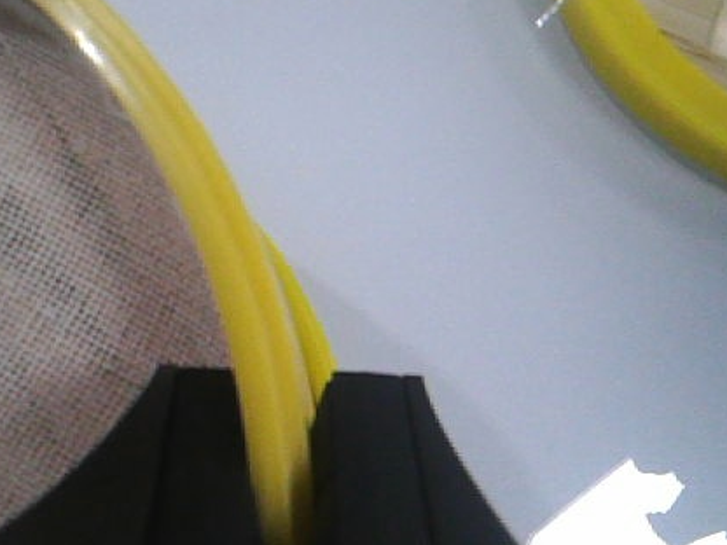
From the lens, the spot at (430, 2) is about 28.1 centimetres away.
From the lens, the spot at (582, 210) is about 27.1 centimetres away.
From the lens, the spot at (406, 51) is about 27.6 centimetres away.
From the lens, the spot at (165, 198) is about 13.5 centimetres away.
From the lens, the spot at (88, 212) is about 14.0 centimetres away.
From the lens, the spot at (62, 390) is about 13.7 centimetres away.
